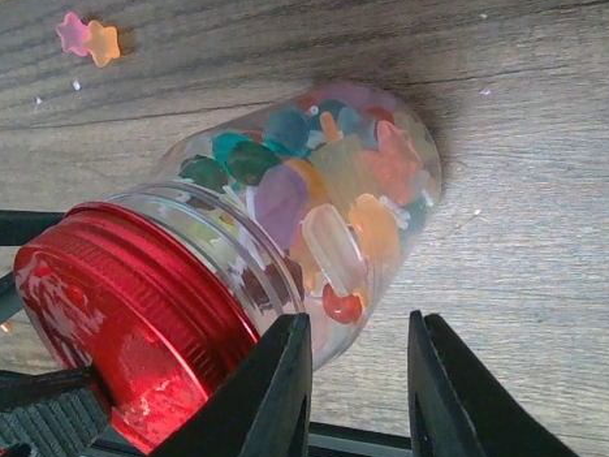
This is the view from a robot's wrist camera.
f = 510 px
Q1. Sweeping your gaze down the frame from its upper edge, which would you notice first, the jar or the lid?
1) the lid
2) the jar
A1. 2) the jar

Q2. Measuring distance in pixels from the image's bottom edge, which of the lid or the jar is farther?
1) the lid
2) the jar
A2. 2) the jar

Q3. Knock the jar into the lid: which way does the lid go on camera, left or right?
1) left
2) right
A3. 1) left

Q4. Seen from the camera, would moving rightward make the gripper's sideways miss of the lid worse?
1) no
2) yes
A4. 2) yes

